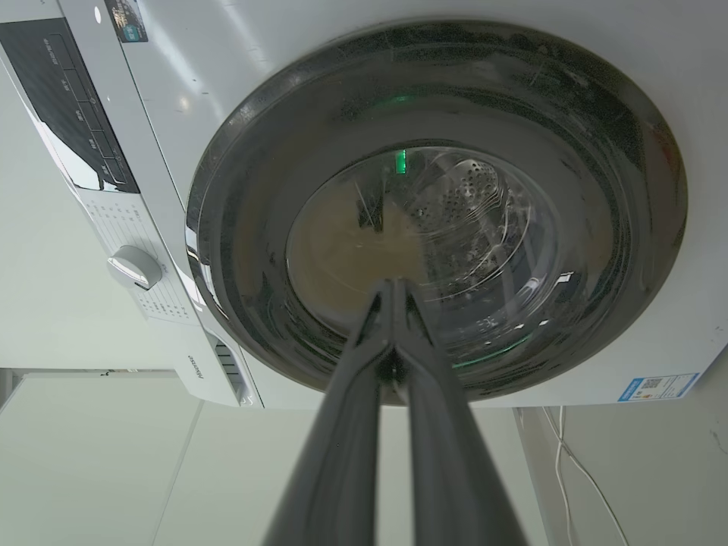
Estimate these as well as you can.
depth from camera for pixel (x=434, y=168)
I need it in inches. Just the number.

14.6

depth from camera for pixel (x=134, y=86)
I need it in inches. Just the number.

13.1

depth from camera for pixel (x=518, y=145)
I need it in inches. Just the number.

12.0

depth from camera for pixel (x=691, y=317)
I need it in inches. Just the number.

18.4

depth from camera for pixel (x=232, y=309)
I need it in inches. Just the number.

17.2

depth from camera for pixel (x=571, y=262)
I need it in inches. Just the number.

15.8

